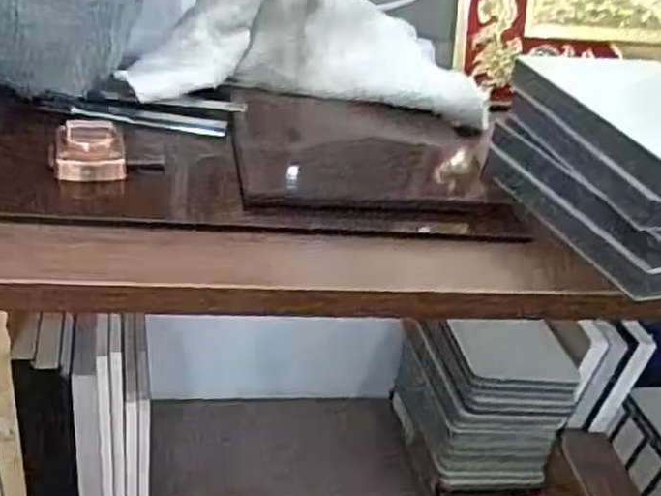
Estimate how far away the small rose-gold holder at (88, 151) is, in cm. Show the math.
Endpoints: (49, 151), (125, 151)
Real span: about 4.2 cm
Span in the image = 125 - 49 = 76 px
Focal length: about 720 px
Depth = focal length * real span / span in the image = 720 * 4.2 / 76 = 39.8 cm
